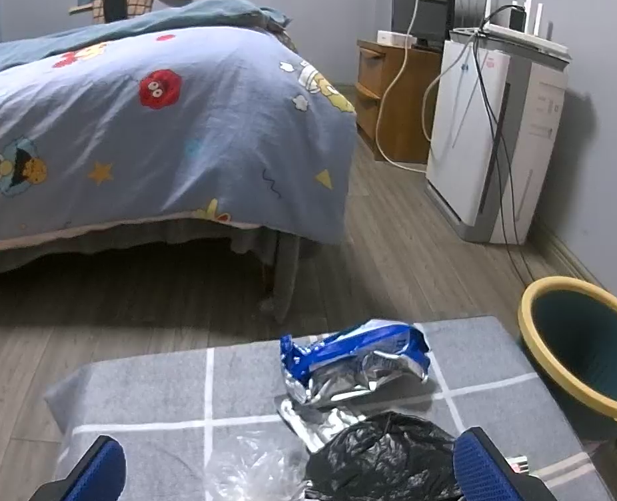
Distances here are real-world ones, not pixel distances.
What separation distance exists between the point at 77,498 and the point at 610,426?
53.0cm

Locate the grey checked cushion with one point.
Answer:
[158, 390]

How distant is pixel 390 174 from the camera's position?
158.1 centimetres

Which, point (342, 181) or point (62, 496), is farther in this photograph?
point (342, 181)

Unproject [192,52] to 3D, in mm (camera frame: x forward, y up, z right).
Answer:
(675, 374, -206)

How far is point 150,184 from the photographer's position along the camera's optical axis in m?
0.698

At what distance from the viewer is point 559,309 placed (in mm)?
548

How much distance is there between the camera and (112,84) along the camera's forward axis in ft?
2.116

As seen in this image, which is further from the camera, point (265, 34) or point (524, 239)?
point (524, 239)

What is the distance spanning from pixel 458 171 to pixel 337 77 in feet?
7.296

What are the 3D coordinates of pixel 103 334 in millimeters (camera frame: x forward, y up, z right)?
(756, -161, -422)

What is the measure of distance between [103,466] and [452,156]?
130.3 cm

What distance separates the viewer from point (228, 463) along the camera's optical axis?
0.314m

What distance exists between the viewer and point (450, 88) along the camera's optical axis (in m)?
1.184

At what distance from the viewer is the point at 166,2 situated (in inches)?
100.93

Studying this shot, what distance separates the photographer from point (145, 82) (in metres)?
0.650

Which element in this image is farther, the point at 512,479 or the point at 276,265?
the point at 276,265

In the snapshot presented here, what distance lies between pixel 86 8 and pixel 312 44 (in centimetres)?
179.2
